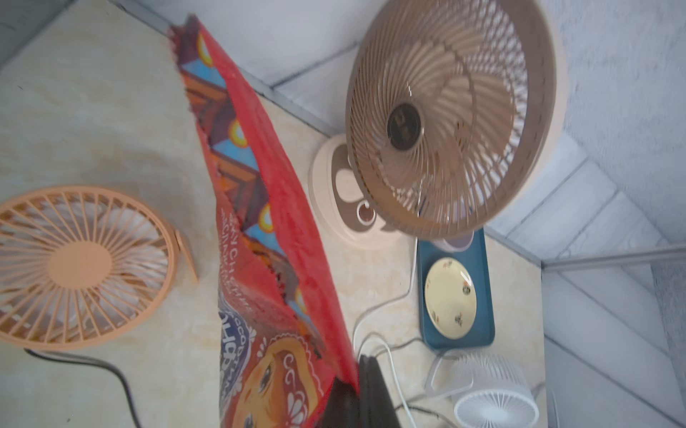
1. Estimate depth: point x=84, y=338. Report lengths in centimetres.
Looks like 20.0 cm.
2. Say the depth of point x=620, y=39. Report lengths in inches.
It's roughly 11.2 in from the lens.
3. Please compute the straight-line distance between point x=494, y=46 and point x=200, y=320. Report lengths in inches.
The distance is about 16.1 in.
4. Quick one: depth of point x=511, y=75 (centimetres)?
Close to 19.9 cm.
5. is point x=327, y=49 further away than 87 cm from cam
no
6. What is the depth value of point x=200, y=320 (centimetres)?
It's about 29.5 cm away.
